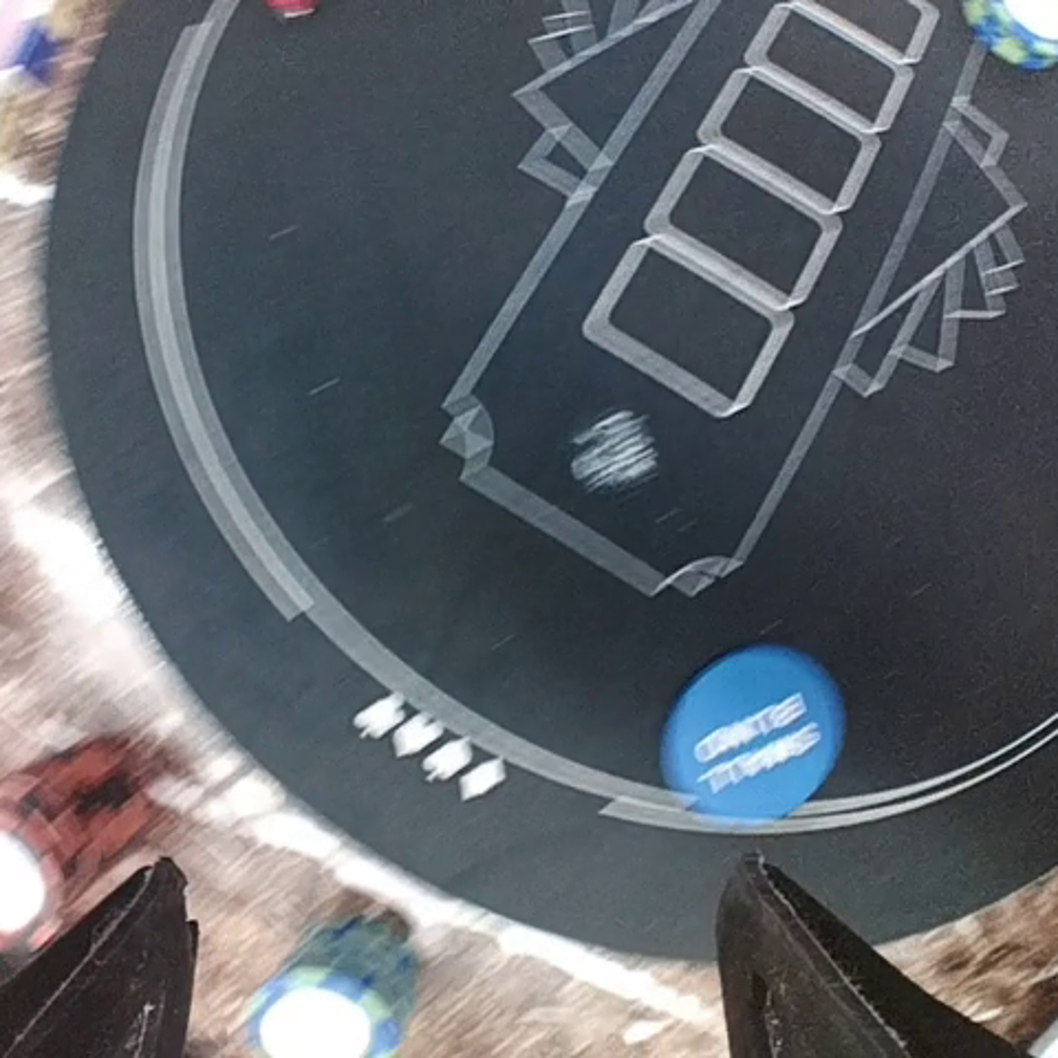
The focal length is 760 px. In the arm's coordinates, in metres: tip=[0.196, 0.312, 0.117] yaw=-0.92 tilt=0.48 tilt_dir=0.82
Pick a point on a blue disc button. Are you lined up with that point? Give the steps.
Blue disc button: pixel (752, 732)
Where the gripper would land: (494, 737)
Offset right in the picture ~ 0.069 m
Offset up in the picture ~ 0.001 m
Picture right, in the arm's axes = (cos(yaw), sin(yaw)) = (cos(-0.92), sin(-0.92)) = (0.606, -0.796)
Picture up, in the arm's axes = (-sin(yaw), cos(yaw)) = (0.796, 0.606)
Move = offset right * picture right + offset up * picture up = 0.069 * (0.606, -0.796) + 0.001 * (0.796, 0.606) = (0.043, -0.054) m
New position = tip + move = (0.196, 0.312) + (0.043, -0.054) = (0.239, 0.258) m
Length of the move = sqrt(0.043**2 + (-0.054)**2) = 0.069 m
Lined up (within 0.02 m)? 0.069 >= 0.02, so no
